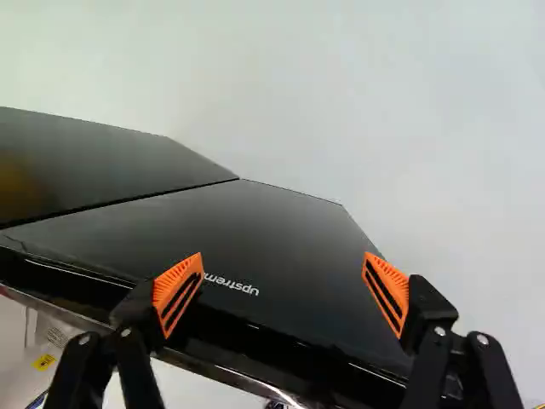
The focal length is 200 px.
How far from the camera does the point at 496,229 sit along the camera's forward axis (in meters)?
0.83

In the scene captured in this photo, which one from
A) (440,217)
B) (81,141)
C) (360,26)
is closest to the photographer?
(81,141)

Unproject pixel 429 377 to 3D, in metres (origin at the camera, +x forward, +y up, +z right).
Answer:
(0.085, -0.069, 0.063)

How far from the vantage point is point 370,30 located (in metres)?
0.74

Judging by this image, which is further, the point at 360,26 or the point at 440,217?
the point at 440,217

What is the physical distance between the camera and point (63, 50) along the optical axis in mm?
915

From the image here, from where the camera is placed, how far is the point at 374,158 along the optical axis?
0.84 metres

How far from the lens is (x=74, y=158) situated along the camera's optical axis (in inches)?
14.64

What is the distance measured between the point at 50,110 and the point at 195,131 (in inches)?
31.71

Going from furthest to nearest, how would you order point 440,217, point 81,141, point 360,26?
point 440,217
point 360,26
point 81,141

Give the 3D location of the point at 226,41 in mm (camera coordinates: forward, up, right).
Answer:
(815, 698, -223)

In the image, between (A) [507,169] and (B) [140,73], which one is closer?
(A) [507,169]

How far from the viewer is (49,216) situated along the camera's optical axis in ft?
0.75

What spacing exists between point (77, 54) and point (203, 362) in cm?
145.5

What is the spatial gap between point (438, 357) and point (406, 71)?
3.207ft

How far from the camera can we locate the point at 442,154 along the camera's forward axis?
79.9 centimetres

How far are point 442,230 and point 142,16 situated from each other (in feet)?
5.14

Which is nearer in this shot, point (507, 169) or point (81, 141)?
point (81, 141)

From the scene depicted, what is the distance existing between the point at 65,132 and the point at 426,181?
1148 mm

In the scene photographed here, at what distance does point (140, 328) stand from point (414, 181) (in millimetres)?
975

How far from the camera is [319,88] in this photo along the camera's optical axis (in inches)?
31.74

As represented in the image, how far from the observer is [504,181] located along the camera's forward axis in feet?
2.58

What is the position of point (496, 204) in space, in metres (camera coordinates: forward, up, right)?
(0.809, 0.036, 0.870)
